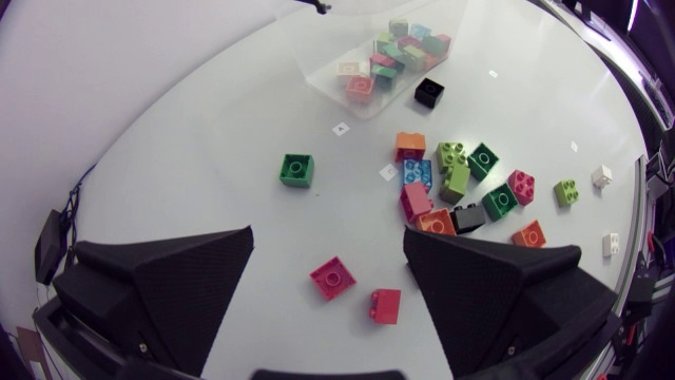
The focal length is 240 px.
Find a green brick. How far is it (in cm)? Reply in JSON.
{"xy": [296, 173], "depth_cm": 26.0}
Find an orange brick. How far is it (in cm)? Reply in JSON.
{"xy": [528, 238], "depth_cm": 18.1}
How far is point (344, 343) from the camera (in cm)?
18.8
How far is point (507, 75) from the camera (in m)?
0.313
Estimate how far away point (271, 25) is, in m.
0.480
